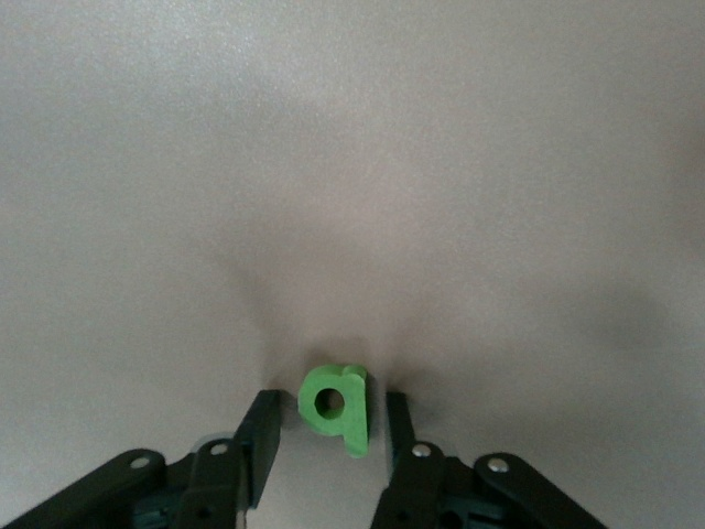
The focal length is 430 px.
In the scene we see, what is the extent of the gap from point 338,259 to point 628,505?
14.1cm

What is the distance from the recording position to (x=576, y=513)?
9.1cm

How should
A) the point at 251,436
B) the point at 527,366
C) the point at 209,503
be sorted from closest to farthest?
the point at 209,503
the point at 251,436
the point at 527,366

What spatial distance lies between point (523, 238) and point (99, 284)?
0.490 feet

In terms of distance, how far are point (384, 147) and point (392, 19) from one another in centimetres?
3.8

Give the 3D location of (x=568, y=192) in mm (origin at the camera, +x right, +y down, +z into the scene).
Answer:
(69, -25, 138)

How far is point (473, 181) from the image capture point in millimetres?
139

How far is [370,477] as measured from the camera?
161 millimetres

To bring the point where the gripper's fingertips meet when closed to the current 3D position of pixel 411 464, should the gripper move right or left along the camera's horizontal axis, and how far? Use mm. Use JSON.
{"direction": "right", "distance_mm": 25}

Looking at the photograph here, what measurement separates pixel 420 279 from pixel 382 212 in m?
0.026

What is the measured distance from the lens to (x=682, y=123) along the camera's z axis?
0.432ft

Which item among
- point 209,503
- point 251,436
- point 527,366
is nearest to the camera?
point 209,503

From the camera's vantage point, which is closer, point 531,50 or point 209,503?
point 209,503

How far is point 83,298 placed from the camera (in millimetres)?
154

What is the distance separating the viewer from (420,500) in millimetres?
89

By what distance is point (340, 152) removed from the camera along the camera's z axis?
0.139m

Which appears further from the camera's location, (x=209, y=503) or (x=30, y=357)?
(x=30, y=357)

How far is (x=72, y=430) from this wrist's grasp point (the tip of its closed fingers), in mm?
100

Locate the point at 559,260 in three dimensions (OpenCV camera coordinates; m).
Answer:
(0.068, -0.003, 0.142)

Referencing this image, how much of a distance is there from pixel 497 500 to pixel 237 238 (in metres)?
0.109

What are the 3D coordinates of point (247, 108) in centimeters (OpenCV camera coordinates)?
(-3.5, -5.2, 13.9)

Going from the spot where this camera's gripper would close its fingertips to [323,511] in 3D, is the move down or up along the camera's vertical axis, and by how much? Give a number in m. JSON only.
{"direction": "down", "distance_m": 0.032}

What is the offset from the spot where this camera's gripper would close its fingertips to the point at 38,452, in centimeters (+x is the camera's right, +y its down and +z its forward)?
(-11.6, 1.0, 0.4)

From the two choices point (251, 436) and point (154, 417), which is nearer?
point (251, 436)

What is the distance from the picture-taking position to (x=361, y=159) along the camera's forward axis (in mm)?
140

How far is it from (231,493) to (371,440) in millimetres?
76

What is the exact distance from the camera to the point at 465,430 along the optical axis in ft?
0.509
